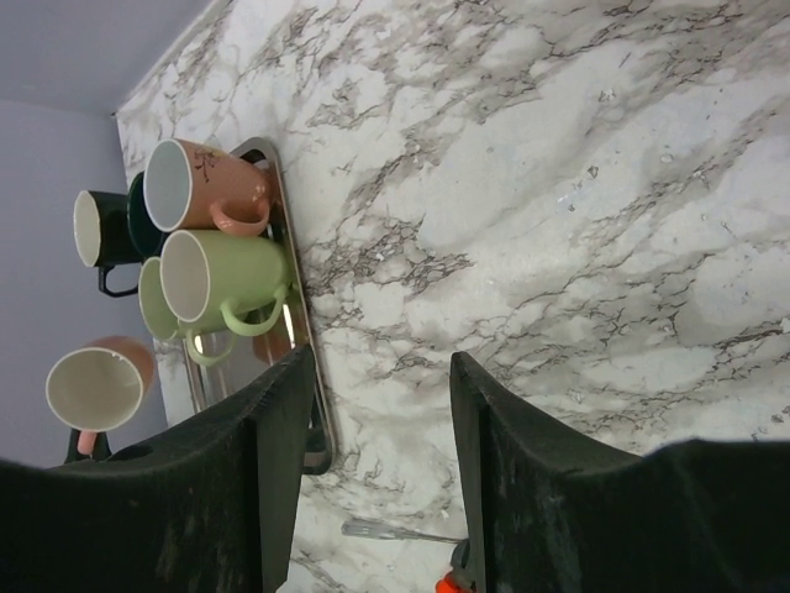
**Question:** If I widen the canvas only on the side opposite where the mug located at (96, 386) lies relative to the gripper, do I extend the left or right edge?
**Answer:** right

**Question:** To come at the mug from its side facing away from the gripper, should you approach it from its left or right, in the camera's view?
**Answer:** left

**Question:** If you counted objects on each side of the photo's vertical midline, which side's count, left or right, would leave out the metal tray located at (253, 355)?
**Answer:** right

